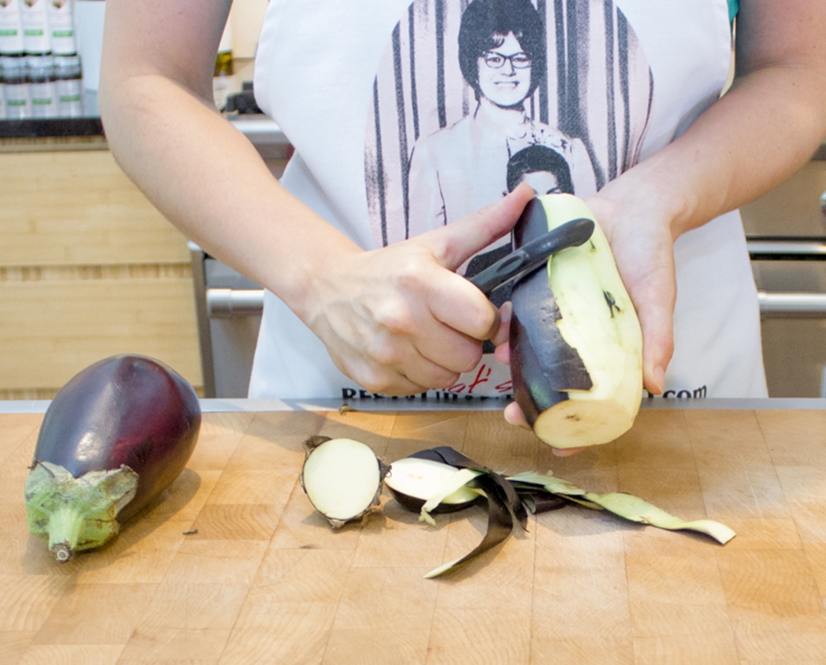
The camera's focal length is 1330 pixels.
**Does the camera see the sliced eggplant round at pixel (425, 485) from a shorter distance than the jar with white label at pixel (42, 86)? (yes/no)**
yes

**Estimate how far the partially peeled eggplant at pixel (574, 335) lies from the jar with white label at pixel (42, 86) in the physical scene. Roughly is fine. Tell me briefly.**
119 centimetres

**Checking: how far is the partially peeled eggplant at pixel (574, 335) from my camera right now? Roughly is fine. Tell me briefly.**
82 centimetres or so.

